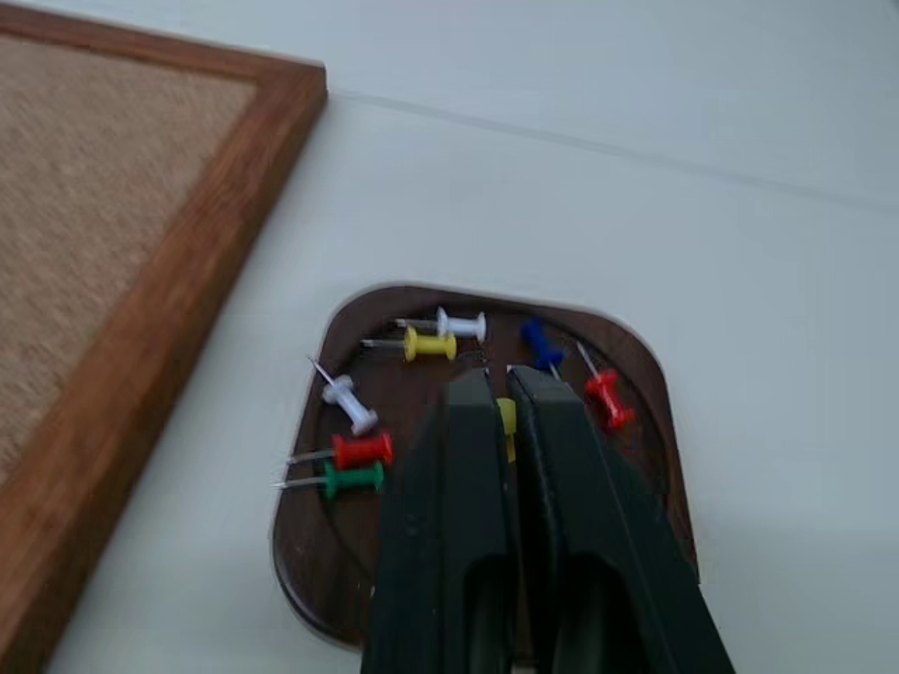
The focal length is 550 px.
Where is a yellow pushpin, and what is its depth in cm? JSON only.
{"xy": [416, 344], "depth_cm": 15.7}
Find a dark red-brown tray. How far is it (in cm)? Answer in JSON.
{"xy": [323, 541], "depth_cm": 12.3}
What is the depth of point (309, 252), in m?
0.179
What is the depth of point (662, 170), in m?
0.240
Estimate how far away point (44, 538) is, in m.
0.105
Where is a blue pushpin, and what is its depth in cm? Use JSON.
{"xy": [535, 337], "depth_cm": 16.4}
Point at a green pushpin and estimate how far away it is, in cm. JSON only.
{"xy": [360, 478], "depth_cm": 13.2}
